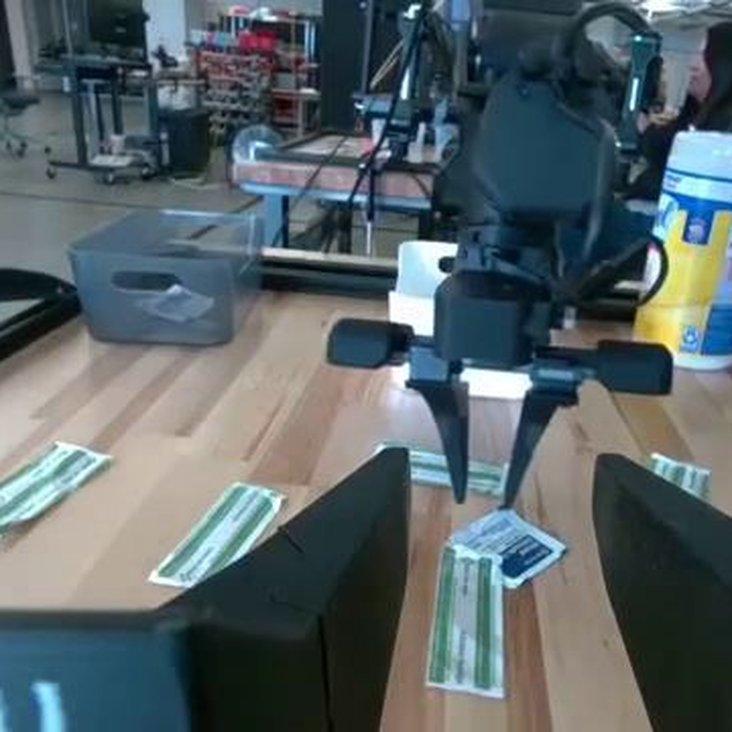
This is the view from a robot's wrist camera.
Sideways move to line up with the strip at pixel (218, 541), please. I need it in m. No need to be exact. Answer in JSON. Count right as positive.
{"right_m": -0.14}
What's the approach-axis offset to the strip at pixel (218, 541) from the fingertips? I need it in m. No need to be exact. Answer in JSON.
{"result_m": 0.21}
